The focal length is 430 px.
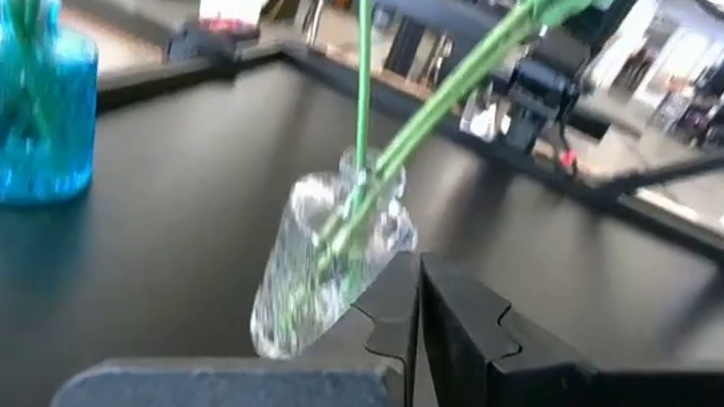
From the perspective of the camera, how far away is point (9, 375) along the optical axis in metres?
0.175

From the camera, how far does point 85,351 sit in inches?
7.53

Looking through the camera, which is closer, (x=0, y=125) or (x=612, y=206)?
(x=0, y=125)

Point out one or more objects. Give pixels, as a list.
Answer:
- clear vase [330, 264]

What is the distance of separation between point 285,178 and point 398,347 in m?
0.311

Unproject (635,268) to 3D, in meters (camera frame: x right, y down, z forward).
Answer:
(0.293, 0.069, 0.448)

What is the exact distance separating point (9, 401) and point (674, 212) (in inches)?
29.13

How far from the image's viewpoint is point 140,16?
3.105 metres

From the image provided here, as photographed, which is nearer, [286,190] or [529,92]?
[286,190]

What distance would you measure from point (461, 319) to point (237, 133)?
364 mm

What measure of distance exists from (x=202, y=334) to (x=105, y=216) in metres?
0.103

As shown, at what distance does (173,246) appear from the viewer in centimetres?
25.8

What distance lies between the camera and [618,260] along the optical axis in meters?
0.448

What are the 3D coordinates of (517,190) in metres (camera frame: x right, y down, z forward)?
(0.187, -0.015, 0.512)

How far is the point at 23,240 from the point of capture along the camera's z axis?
0.748 ft

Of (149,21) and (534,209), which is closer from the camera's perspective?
(534,209)

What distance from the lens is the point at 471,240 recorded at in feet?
1.251

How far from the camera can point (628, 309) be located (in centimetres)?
37.2
